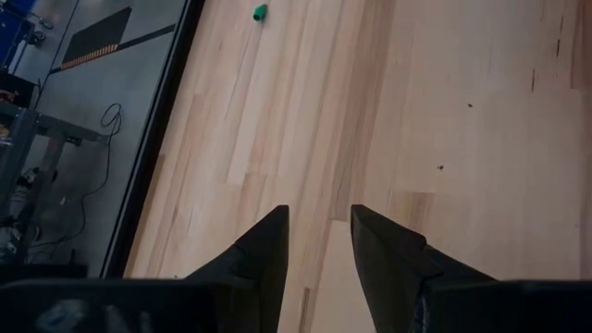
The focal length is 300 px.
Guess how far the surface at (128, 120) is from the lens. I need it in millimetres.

~2341 millimetres

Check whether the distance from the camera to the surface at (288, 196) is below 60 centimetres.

yes

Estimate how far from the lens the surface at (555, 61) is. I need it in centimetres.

~16.9 centimetres

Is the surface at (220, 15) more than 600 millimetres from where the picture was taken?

no

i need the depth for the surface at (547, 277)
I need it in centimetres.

~14.7 centimetres

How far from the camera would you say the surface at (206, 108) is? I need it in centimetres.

~34.3 centimetres

